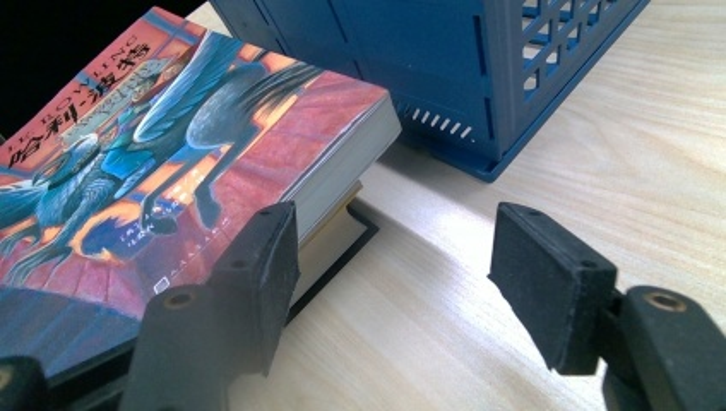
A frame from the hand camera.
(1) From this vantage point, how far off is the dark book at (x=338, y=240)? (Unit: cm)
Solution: 19.2cm
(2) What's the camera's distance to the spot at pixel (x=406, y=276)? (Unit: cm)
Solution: 16.9cm
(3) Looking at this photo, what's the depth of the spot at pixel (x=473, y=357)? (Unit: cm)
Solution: 14.0cm
